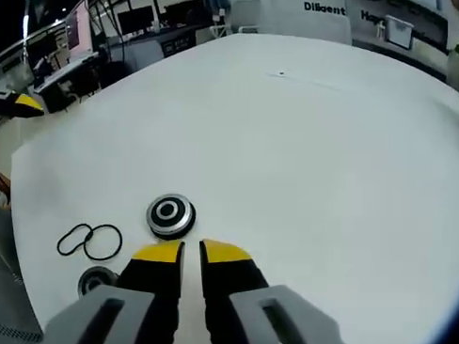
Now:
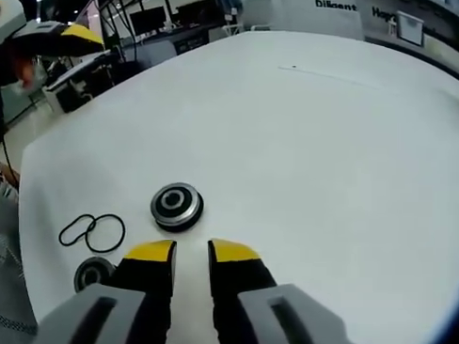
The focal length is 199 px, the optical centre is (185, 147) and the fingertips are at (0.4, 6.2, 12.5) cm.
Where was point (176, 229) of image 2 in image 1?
[171, 238]
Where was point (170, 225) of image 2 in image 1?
[166, 234]
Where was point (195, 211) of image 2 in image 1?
[188, 221]
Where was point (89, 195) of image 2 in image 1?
[83, 202]
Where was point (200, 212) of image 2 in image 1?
[193, 222]
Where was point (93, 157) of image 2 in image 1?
[84, 165]
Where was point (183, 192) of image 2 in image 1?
[177, 202]
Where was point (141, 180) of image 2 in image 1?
[133, 190]
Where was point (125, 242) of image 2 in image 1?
[123, 250]
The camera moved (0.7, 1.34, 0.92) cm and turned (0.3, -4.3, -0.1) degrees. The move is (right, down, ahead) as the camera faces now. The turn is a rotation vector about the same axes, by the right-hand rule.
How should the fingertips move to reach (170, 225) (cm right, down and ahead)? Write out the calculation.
Same point in image 1: (166, 234)
Lens distortion: too large to triangulate
Estimated depth ≈ 14.5 cm
Right of the camera ≈ -1.2 cm
Down from the camera ≈ 6.0 cm
From the fingertips = (right, down, depth) − fingertips = (-1.2, 6.0, 14.5) − (0.4, 6.2, 12.5) = (-1.6, -0.2, 2.0) cm
Between the fingers? no
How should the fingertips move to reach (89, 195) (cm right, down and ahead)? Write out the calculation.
Same point in image 1: (83, 202)
Lens distortion: too large to triangulate
Estimated depth ≈ 21.9 cm
Right of the camera ≈ -11.7 cm
Down from the camera ≈ 5.8 cm
From the fingertips = (right, down, depth) − fingertips = (-11.7, 5.8, 21.9) − (0.4, 6.2, 12.5) = (-12.1, -0.4, 9.4) cm
Between the fingers? no
